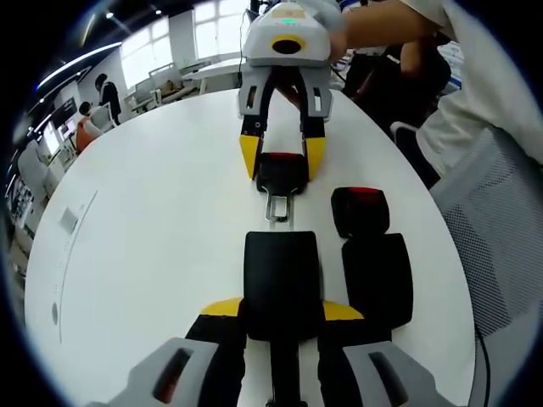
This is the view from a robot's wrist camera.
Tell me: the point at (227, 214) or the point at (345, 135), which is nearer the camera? the point at (227, 214)
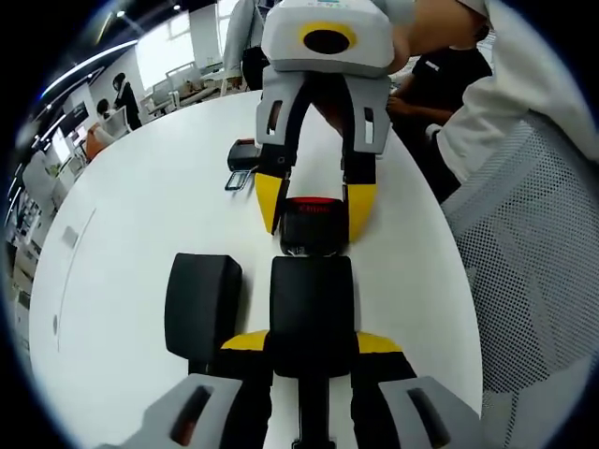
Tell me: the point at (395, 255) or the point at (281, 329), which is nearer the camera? the point at (281, 329)
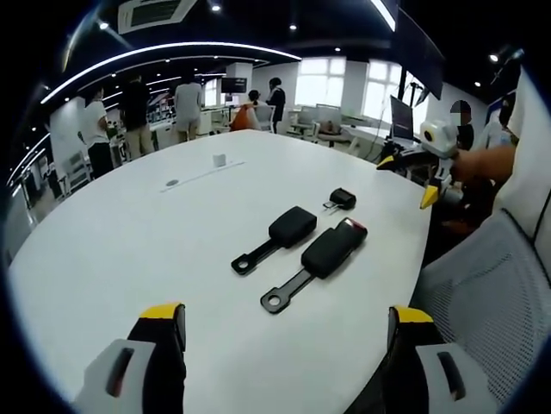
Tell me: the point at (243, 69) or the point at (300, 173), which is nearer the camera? the point at (300, 173)
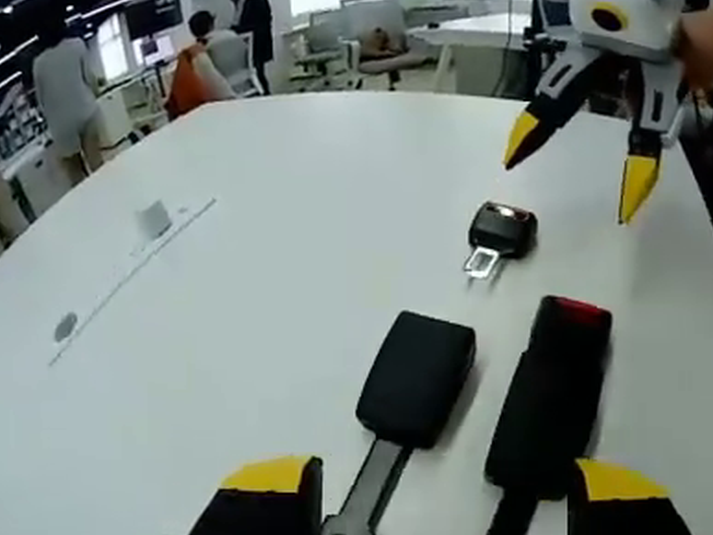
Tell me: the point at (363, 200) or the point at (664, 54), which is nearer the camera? the point at (664, 54)
